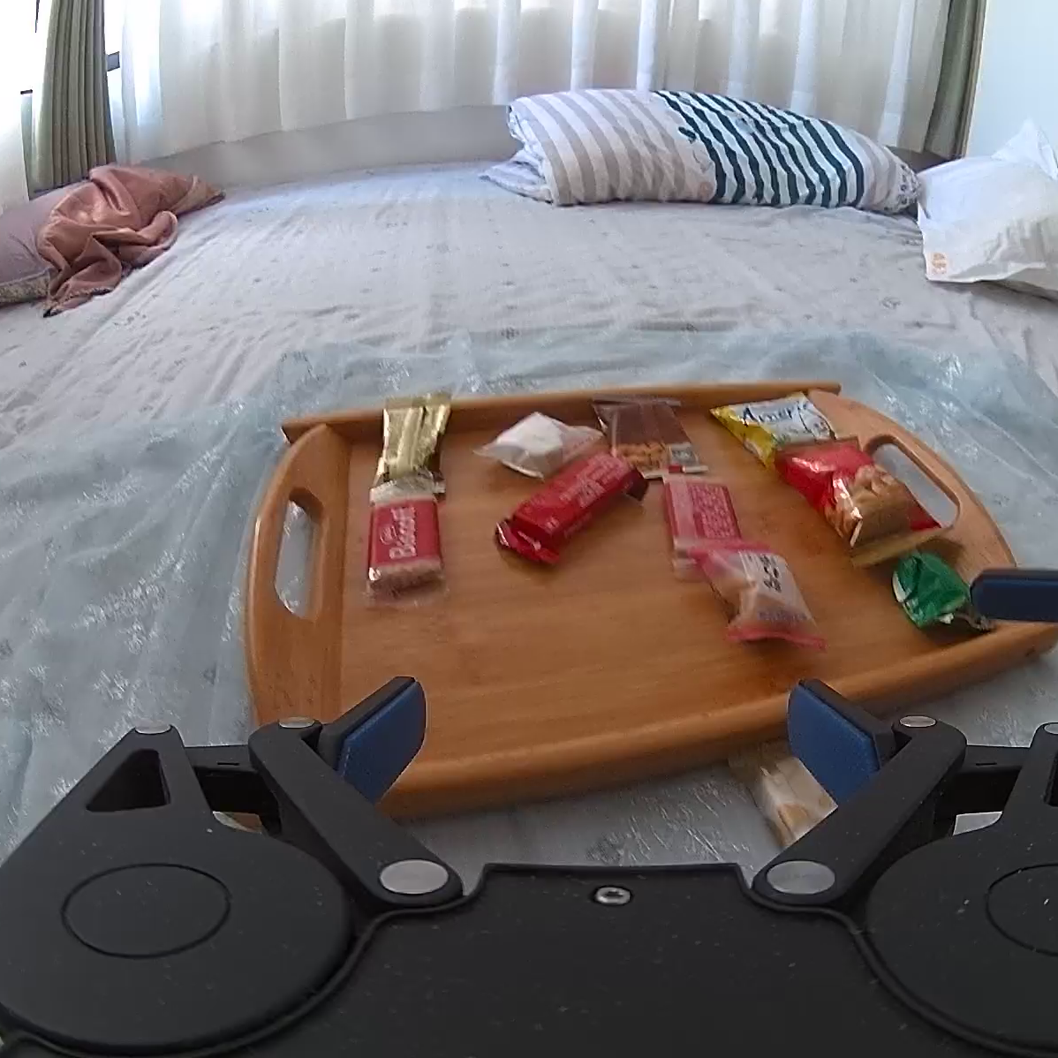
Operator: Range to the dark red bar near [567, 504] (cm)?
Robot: Roughly 31.1 centimetres.
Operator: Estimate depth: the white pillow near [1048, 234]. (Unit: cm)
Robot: Looks like 79.2 centimetres.
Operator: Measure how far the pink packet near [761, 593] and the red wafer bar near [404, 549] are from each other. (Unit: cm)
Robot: I get 15.8 centimetres.
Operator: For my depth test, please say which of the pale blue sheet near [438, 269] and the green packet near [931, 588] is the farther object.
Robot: That would be the pale blue sheet.
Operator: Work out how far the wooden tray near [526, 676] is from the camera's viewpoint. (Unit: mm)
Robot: Its depth is about 252 millimetres.
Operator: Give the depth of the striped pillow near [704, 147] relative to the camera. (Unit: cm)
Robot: 107.9 centimetres, roughly.
